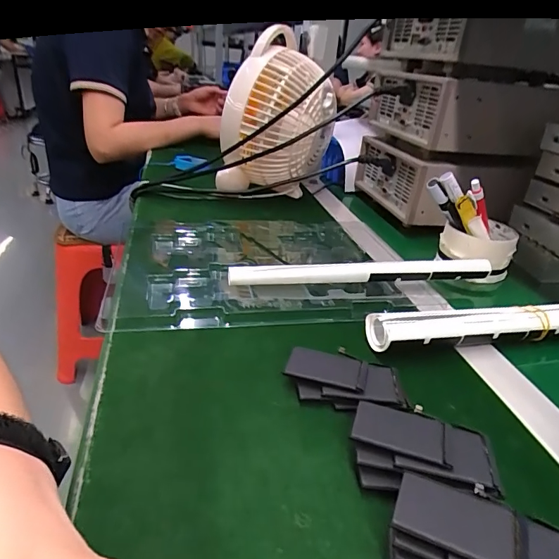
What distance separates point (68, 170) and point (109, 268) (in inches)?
10.93

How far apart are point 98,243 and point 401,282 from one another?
89.9 cm

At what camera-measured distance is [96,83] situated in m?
0.837

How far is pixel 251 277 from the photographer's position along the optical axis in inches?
16.23

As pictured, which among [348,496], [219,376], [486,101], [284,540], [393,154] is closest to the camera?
[284,540]

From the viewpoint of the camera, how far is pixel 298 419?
11.39 inches

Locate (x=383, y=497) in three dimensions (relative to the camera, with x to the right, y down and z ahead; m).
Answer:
(0.059, 0.124, 0.240)

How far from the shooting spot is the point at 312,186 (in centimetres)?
79.9

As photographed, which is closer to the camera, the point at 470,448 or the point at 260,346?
the point at 470,448

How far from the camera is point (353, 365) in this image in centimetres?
31.9

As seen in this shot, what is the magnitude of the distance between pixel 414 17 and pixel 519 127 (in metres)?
0.240

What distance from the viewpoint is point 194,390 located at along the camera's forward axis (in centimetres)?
30.6

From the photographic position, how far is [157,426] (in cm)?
27.4

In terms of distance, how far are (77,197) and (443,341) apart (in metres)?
0.958

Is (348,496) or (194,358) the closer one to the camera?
(348,496)

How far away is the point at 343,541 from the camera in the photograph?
8.62 inches

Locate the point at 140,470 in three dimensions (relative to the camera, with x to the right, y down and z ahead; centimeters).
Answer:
(-8.0, 11.1, 24.3)

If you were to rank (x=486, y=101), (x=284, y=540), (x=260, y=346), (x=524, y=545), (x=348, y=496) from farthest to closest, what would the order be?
(x=486, y=101) → (x=260, y=346) → (x=348, y=496) → (x=284, y=540) → (x=524, y=545)

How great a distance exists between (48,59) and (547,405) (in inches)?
41.68

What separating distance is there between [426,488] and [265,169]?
52.1 cm

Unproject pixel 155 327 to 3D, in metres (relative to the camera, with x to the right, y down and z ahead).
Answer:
(-0.107, 0.041, 0.363)

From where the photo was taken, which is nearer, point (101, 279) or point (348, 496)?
point (348, 496)

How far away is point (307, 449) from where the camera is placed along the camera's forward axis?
0.266 m
